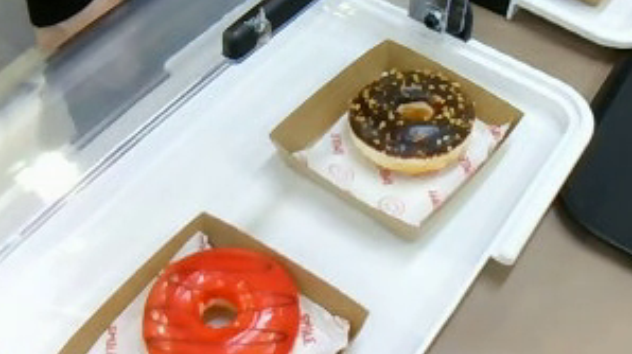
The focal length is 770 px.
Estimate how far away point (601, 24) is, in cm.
69.1
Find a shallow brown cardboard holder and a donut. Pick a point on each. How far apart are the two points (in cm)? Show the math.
Shallow brown cardboard holder: pixel (325, 293), depth: about 45.8 cm
Donut: pixel (221, 312), depth: about 43.8 cm
Difference across the image: about 6.1 cm
Depth difference = 45.8 - 43.8 = 2.0 cm
Total distance = sqrt(difference across the image^2 + depth difference^2) = sqrt(6.1^2 + 2.0^2) = 6.4 cm
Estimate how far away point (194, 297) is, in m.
0.433
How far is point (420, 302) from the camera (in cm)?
48.4
